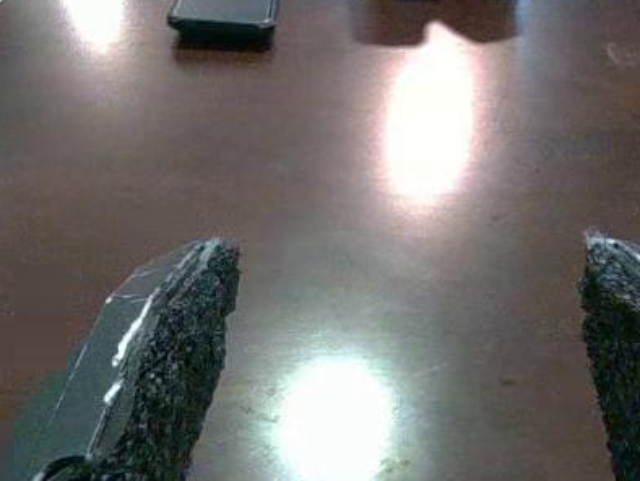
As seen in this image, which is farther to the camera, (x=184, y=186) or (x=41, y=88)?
(x=41, y=88)

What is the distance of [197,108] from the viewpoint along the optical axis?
1.261 ft

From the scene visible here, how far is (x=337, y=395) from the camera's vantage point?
0.782 feet

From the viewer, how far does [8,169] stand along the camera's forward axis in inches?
12.98

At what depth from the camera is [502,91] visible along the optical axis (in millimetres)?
417

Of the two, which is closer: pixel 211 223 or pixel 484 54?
pixel 211 223

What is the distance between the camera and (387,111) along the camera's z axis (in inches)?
15.42

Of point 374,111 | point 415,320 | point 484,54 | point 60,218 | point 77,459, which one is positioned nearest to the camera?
point 77,459

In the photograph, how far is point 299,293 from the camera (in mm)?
273

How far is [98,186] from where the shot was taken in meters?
0.323

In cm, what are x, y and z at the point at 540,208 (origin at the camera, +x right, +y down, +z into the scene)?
(10.8, -1.6, 32.1)

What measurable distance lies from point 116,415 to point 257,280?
20.7cm

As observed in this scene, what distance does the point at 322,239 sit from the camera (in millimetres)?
299

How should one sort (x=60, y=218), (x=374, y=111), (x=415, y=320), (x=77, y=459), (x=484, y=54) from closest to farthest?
1. (x=77, y=459)
2. (x=415, y=320)
3. (x=60, y=218)
4. (x=374, y=111)
5. (x=484, y=54)

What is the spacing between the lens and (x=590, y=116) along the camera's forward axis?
39.7 cm

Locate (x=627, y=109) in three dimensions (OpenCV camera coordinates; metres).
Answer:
(0.194, -0.082, 0.405)

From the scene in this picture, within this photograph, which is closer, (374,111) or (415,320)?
(415,320)

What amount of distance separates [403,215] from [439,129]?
8.8cm

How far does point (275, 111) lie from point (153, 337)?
31.6cm

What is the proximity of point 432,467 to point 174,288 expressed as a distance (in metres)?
0.152

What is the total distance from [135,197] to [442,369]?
16.6 cm

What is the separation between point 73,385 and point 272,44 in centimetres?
40.7

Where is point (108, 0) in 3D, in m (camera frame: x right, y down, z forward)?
(-0.163, -0.184, 0.495)
